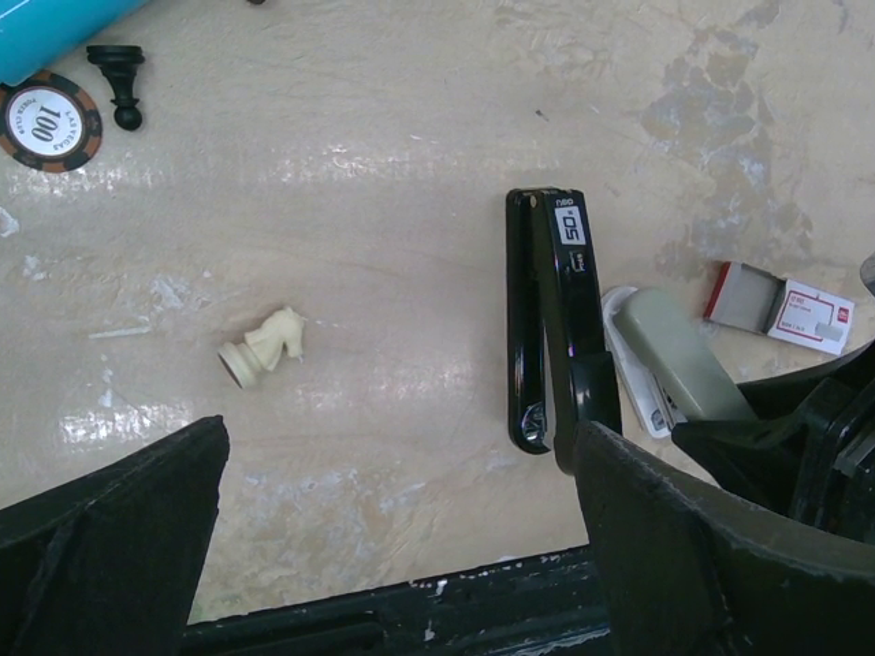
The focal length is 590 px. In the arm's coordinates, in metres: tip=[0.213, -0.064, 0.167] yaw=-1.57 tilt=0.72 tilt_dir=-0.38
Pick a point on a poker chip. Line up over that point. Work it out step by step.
Poker chip: pixel (41, 112)
Going straight down, the gripper lands at: (315, 326)
Error right in the picture ~ -0.111 m
Error up in the picture ~ 0.095 m
Picture right, in the arm's axes = (cos(yaw), sin(yaw)) = (cos(-1.57), sin(-1.57)) = (0.001, -1.000)
Picture up, in the arm's axes = (-sin(yaw), cos(yaw)) = (1.000, 0.001)
Move = error right * picture right + error up * picture up = -0.111 * (0.001, -1.000) + 0.095 * (1.000, 0.001) = (0.095, 0.111) m
New position = tip + move = (0.213, -0.064) + (0.095, 0.111) = (0.308, 0.047) m
Distance to move = sqrt(0.095**2 + 0.111**2) = 0.146 m
Lined up before moving (within 0.02 m)? 0.146 >= 0.02, so no
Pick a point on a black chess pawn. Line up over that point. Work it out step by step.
Black chess pawn: pixel (118, 60)
Going straight down, the gripper lands at: (315, 326)
Error right in the picture ~ -0.079 m
Error up in the picture ~ 0.115 m
Picture right, in the arm's axes = (cos(yaw), sin(yaw)) = (cos(-1.57), sin(-1.57)) = (0.001, -1.000)
Picture up, in the arm's axes = (-sin(yaw), cos(yaw)) = (1.000, 0.001)
Move = error right * picture right + error up * picture up = -0.079 * (0.001, -1.000) + 0.115 * (1.000, 0.001) = (0.115, 0.079) m
New position = tip + move = (0.213, -0.064) + (0.115, 0.079) = (0.328, 0.015) m
Distance to move = sqrt(0.115**2 + 0.079**2) = 0.140 m
Lined up before moving (within 0.02 m)? 0.140 >= 0.02, so no
